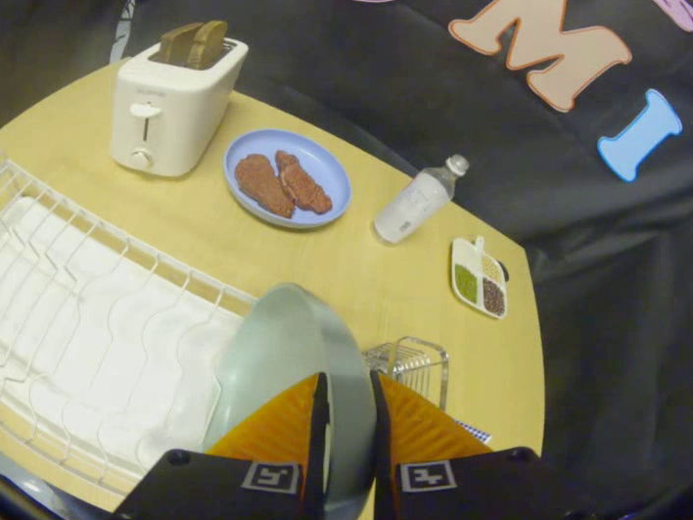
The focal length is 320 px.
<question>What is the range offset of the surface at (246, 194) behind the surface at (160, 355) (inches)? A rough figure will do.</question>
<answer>~6 inches</answer>
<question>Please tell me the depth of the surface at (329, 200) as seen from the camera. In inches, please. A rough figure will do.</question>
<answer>~19 inches</answer>
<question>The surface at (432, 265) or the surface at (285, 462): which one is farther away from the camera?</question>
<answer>The surface at (432, 265)</answer>
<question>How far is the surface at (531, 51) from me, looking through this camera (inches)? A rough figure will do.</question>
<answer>~17 inches</answer>
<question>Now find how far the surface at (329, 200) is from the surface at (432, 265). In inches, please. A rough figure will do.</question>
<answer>~9 inches</answer>
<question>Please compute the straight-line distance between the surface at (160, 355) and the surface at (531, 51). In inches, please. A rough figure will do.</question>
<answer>~33 inches</answer>
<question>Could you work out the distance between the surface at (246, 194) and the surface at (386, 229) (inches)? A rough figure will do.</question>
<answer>~9 inches</answer>
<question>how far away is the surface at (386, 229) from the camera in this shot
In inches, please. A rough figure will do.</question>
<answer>~19 inches</answer>
